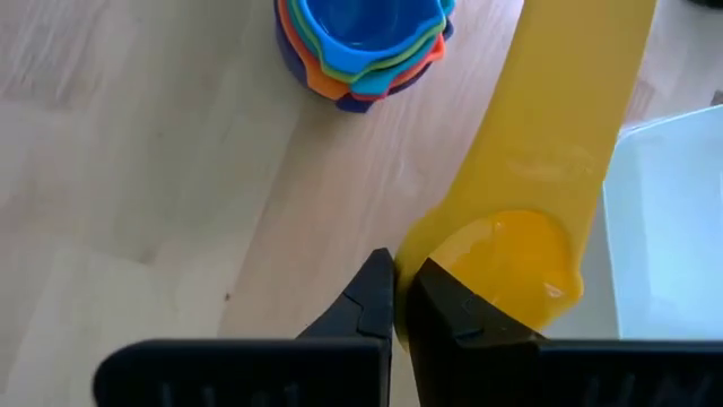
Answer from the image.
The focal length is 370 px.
the surface at [373, 237] camera depth: 0.242 m.
depth of the surface at [563, 111]: 0.088 m.
measured depth of the surface at [7, 140]: 0.180 m.
the surface at [513, 145] or the surface at [301, 94] nearer camera: The surface at [513, 145].
the surface at [427, 274] range from camera: 0.086 m.
